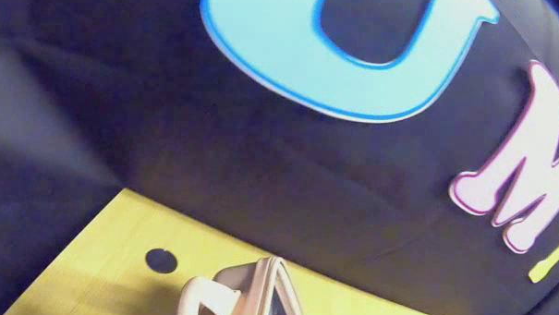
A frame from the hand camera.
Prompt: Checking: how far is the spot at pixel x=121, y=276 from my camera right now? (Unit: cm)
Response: 36.9 cm

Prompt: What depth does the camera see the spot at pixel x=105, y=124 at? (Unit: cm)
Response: 39.0 cm

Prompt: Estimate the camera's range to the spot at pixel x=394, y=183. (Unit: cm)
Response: 41.0 cm

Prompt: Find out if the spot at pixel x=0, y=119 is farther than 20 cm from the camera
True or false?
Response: true

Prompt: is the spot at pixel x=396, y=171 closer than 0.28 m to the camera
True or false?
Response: false

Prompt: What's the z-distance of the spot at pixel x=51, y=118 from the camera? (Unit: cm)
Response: 36.4 cm

